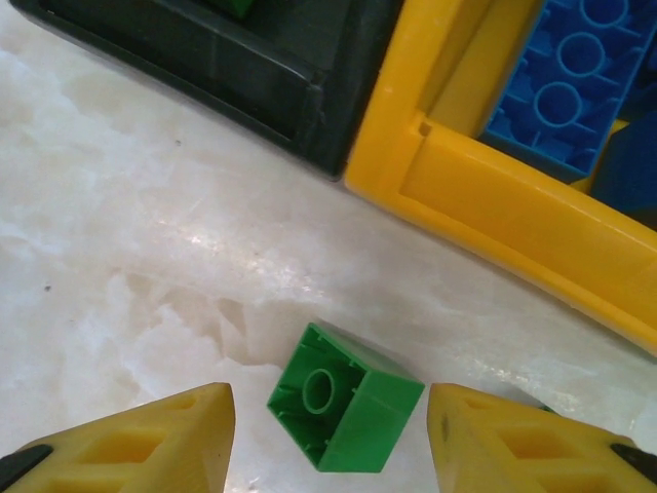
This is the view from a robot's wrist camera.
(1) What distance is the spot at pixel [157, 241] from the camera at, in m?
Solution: 0.150 meters
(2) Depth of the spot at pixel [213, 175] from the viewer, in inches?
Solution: 5.9 inches
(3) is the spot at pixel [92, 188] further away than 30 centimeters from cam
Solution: No
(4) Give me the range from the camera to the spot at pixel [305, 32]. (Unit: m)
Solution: 0.147 meters
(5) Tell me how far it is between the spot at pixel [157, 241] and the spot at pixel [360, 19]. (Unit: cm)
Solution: 10.7 centimeters
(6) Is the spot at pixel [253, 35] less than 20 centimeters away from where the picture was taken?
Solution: Yes
